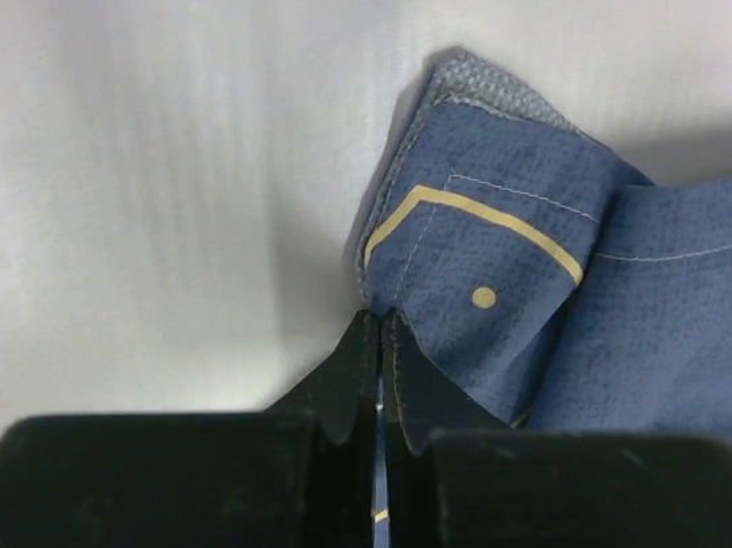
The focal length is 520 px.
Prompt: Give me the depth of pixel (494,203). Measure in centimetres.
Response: Approximately 13.4 cm

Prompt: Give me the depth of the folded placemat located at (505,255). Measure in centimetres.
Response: Approximately 14.0 cm

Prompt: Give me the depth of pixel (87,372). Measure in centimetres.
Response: Approximately 12.4 cm

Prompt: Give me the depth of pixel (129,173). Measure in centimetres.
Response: Approximately 10.6 cm

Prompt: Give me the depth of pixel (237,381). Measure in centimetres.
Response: Approximately 13.9 cm

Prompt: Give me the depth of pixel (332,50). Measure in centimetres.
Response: Approximately 10.7 cm

